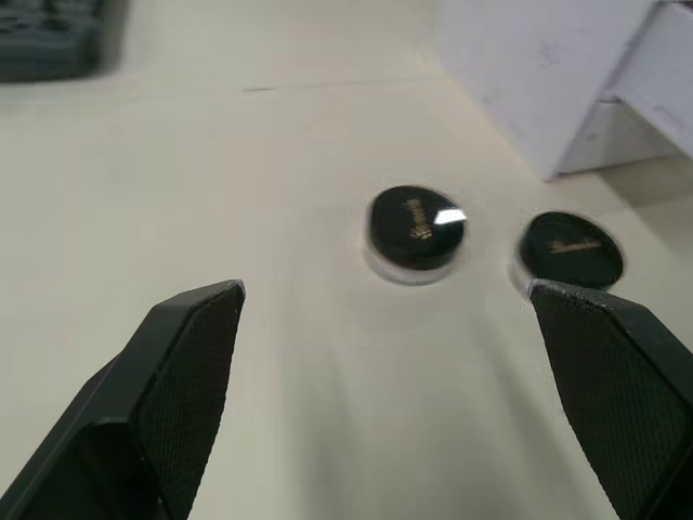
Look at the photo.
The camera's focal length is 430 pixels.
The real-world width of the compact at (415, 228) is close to 5 cm.
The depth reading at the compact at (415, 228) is 23 cm.
